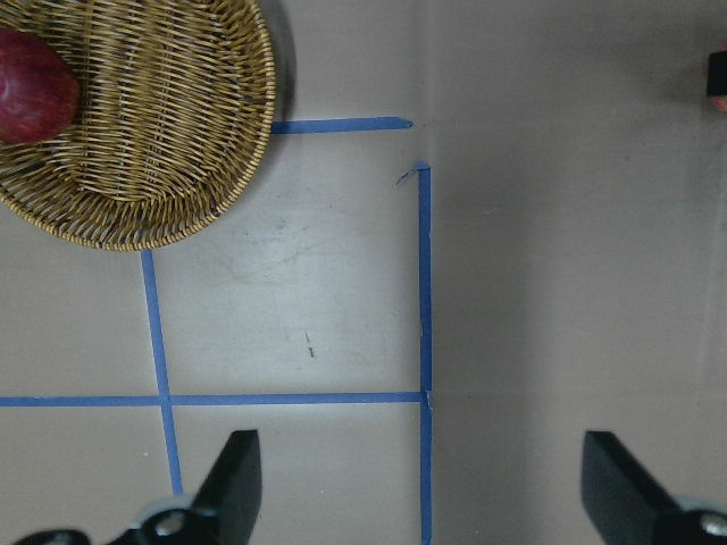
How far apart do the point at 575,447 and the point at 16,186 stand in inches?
20.54

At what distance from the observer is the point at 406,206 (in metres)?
0.433

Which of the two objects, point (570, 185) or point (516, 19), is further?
point (570, 185)

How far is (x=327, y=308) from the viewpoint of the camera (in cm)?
45.6

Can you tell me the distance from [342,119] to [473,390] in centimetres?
25.9

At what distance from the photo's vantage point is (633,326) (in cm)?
45.0

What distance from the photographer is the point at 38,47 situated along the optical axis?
0.365 m

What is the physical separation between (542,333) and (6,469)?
523 mm

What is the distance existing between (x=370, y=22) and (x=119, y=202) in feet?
0.814

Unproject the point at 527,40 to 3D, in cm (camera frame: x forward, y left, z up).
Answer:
(40.0, -12.1, 17.6)

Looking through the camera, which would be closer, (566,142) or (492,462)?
(566,142)

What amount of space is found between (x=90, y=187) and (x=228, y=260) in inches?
4.89

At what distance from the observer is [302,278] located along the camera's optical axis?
0.451m

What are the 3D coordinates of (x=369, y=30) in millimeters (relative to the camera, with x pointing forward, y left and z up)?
(402, -1, 185)

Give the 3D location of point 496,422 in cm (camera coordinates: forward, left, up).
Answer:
(47.6, -11.6, -13.7)

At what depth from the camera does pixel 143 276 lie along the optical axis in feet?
1.491

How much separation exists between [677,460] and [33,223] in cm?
58.6

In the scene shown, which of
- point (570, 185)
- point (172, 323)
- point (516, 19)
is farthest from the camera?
point (172, 323)

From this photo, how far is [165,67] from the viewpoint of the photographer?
1.338 ft

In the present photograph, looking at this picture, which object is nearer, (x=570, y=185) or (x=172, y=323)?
(x=570, y=185)

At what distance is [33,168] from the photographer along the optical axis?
41.9cm

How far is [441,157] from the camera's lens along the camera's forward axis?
42.3cm

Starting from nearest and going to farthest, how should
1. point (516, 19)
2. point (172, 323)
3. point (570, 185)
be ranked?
point (516, 19) → point (570, 185) → point (172, 323)
